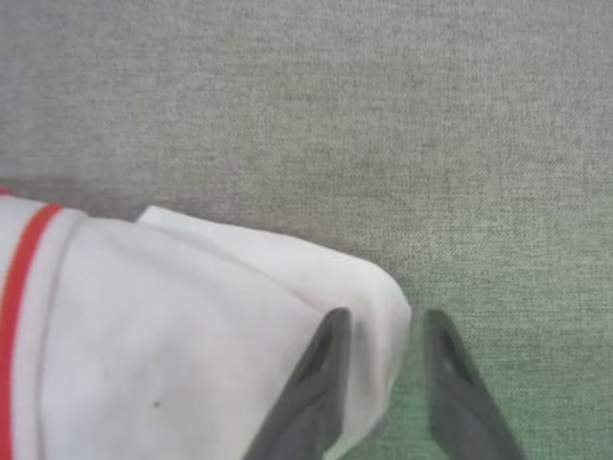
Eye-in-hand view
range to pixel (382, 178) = 0.128 m
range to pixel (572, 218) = 0.119 m
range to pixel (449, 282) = 0.118 m
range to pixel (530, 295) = 0.115 m
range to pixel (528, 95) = 0.131 m
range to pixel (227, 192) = 0.133 m
